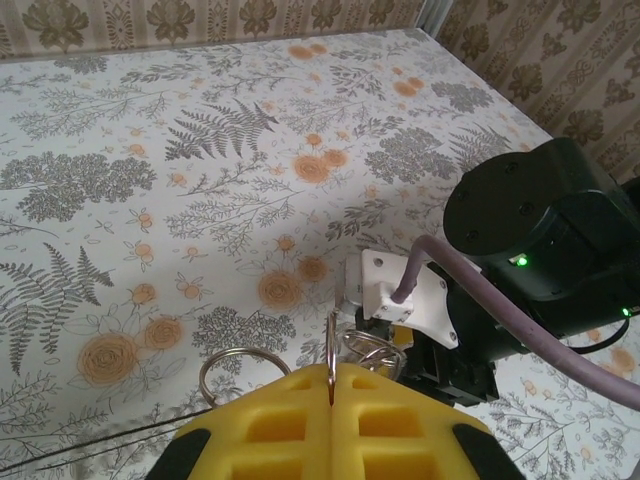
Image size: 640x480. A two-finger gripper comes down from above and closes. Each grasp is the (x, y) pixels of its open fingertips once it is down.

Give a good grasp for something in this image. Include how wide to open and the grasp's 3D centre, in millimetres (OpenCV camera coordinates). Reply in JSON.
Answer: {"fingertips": [[219, 339], [240, 373]], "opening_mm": 33, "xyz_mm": [-75, 93, 313]}

